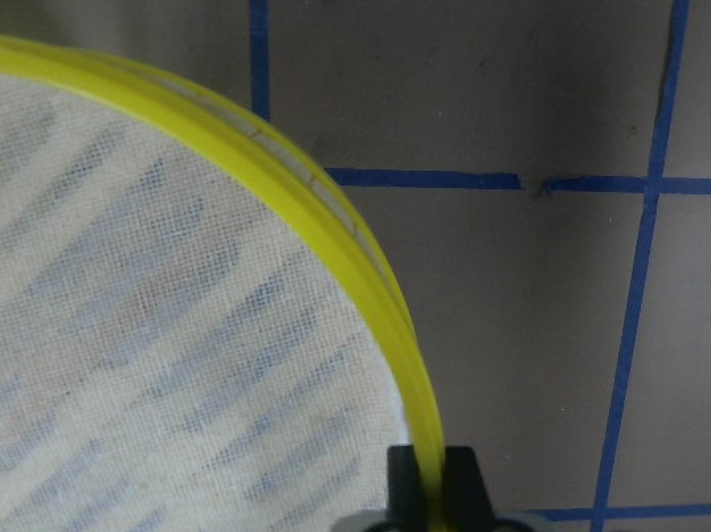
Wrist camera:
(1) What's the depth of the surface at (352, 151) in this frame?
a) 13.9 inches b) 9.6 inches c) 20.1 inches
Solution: a
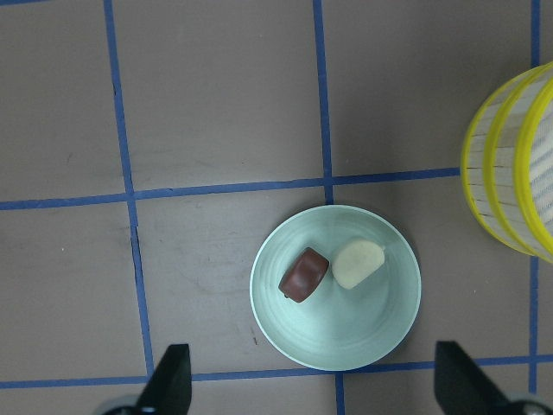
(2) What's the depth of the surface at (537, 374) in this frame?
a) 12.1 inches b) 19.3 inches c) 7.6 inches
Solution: b
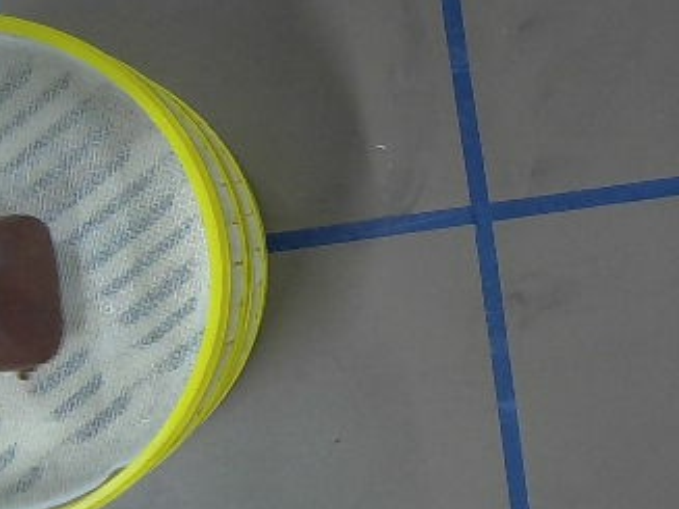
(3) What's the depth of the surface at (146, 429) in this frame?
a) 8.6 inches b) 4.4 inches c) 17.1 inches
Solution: c
